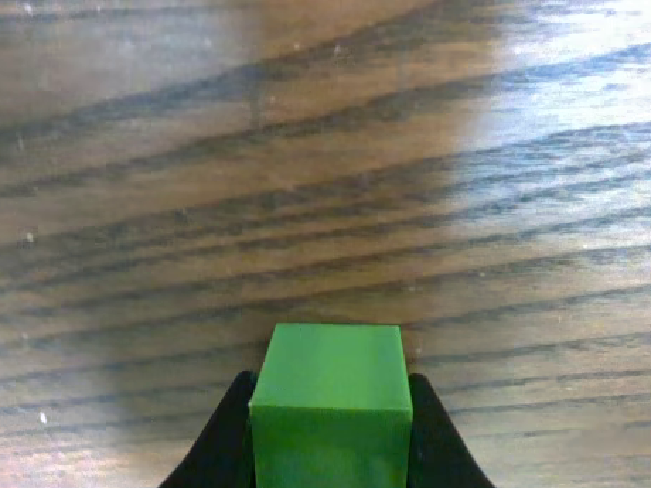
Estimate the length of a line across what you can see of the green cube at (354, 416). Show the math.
Physical size ~ 2.6 cm
Edge pixels: (251, 416), (411, 416)
Apparent size = 411 - 251 = 160 px
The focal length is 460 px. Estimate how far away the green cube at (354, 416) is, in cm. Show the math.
Distance from the camera = focal length * physical size / apparent size = 460 * 2.6 / 160 = 7.5 cm
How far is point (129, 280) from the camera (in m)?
0.094
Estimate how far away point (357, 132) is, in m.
0.082
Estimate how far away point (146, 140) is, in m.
0.084
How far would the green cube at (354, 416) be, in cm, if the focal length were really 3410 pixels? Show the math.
Distance from the camera = focal length * physical size / apparent size = 3410 * 2.6 / 160 = 55.4 cm
